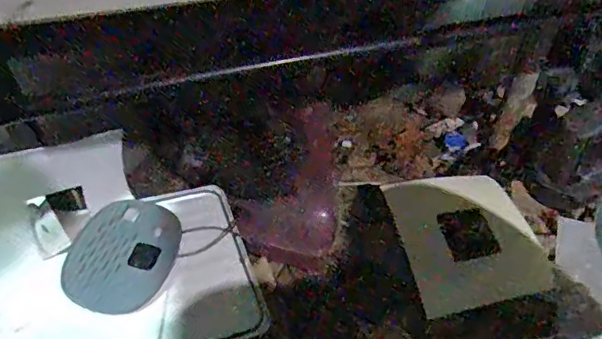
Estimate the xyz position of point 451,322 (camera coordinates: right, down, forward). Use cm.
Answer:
(25.6, 26.1, 89.0)

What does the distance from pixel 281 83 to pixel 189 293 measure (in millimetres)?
418

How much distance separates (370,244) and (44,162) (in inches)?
21.39

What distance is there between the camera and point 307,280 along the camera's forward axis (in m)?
0.890

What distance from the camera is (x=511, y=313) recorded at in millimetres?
882

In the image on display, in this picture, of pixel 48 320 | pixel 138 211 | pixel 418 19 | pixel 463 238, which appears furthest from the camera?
pixel 418 19

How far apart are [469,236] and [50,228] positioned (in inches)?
27.14

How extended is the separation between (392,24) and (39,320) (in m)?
0.803

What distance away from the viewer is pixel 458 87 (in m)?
1.101

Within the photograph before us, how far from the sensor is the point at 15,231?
744 millimetres

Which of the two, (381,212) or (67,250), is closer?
(67,250)

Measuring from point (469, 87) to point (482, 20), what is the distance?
0.442 ft

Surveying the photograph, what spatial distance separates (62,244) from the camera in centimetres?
76.4

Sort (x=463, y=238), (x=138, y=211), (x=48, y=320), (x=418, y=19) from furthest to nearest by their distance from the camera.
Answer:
(x=418, y=19)
(x=463, y=238)
(x=138, y=211)
(x=48, y=320)

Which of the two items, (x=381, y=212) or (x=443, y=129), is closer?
(x=381, y=212)

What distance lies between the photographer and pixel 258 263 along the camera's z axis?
0.862 metres

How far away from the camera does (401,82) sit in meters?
1.095

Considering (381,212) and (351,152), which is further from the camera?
(351,152)

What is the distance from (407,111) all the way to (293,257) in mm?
425

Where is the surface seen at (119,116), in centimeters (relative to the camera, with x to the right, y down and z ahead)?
(-28.9, -8.4, 82.9)

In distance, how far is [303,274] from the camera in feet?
2.917

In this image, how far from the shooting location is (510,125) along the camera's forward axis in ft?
3.483

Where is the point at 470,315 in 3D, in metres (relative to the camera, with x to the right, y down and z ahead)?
(0.289, 0.248, 0.891)
